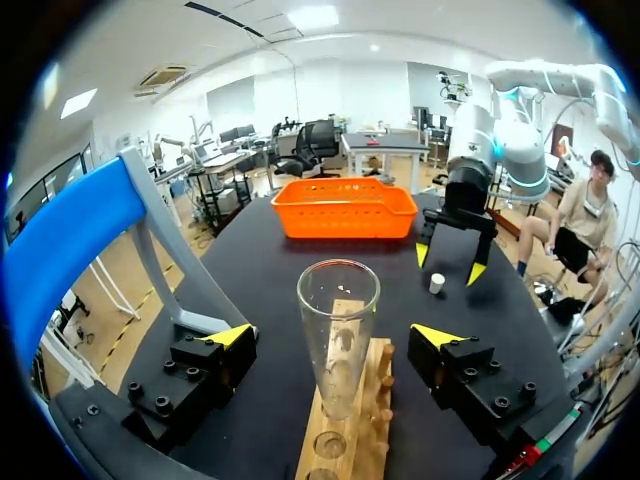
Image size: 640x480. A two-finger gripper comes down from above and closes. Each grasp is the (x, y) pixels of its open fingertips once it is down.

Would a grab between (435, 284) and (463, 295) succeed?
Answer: No

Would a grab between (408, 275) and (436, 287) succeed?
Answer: No

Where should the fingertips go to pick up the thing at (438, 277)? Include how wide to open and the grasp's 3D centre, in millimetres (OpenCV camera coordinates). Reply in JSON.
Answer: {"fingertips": [[423, 283], [446, 292]], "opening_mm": 42, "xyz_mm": [166, 60, 304]}

